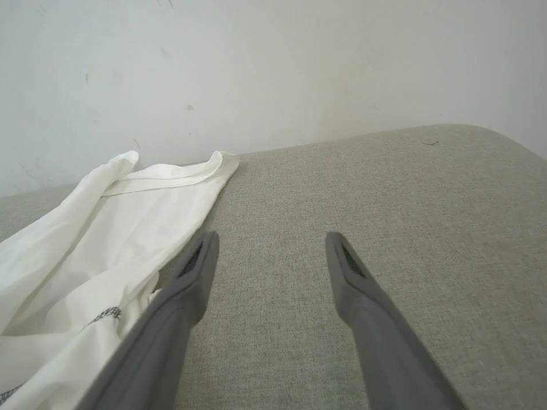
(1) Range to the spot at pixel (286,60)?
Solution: 438 millimeters
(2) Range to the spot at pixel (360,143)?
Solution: 365 millimeters
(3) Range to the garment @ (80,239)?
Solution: 263 millimeters
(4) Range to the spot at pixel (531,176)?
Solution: 265 millimeters
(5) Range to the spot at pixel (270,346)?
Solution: 160 millimeters
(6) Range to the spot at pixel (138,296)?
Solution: 184 millimeters
